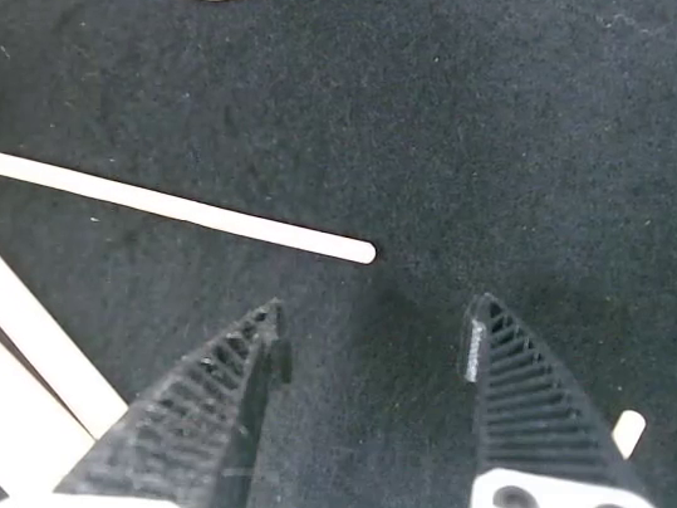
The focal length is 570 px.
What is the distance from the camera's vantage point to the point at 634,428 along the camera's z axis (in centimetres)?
15.2

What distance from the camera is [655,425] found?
152 millimetres

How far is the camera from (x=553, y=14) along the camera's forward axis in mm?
163

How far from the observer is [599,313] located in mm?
155

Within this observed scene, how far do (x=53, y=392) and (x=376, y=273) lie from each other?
93 mm

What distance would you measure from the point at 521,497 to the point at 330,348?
81 mm

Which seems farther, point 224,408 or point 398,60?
point 398,60

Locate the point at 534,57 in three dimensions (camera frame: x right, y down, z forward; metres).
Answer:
(0.055, -0.056, 0.162)

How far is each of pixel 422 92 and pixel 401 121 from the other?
0.010m

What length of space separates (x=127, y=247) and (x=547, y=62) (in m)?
0.128

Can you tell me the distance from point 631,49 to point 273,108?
10.3cm

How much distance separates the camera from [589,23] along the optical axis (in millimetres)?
162

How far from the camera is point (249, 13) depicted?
0.536 feet

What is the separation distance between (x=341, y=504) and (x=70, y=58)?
14.5 centimetres

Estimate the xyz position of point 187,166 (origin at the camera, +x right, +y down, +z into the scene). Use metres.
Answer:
(-0.042, -0.025, 0.159)

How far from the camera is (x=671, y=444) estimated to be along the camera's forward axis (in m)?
0.152

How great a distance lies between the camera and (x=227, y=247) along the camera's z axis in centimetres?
15.7

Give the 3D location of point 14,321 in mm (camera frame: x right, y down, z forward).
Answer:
(-88, 18, 156)

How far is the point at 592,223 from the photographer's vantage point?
0.157 m

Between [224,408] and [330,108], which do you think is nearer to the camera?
[224,408]
